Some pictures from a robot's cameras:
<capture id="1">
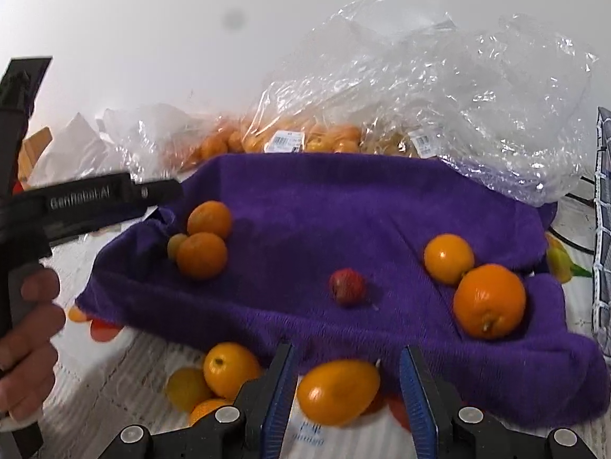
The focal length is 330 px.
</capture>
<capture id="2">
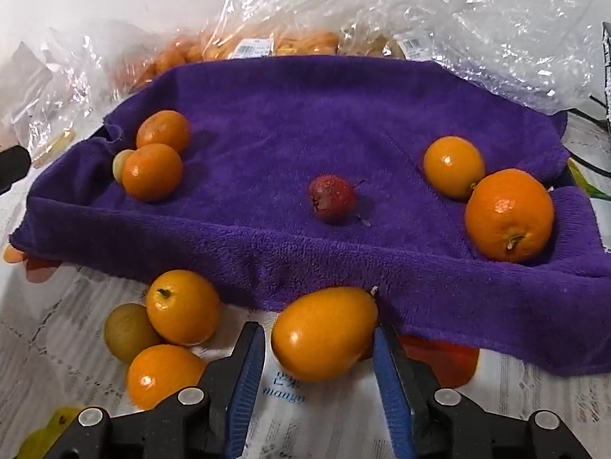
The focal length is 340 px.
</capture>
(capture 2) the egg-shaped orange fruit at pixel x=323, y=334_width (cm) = 4
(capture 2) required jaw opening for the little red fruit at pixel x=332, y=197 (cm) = 2
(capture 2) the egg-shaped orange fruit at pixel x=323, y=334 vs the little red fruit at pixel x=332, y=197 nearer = egg-shaped orange fruit
